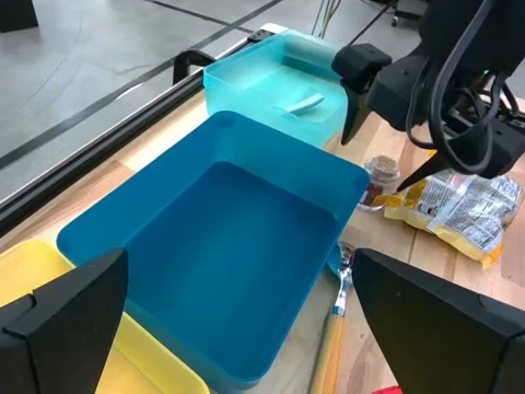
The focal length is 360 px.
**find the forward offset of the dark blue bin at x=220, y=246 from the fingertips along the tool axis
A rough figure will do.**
about 23 cm

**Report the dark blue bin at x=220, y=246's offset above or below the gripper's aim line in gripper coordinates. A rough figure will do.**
down by 11 cm

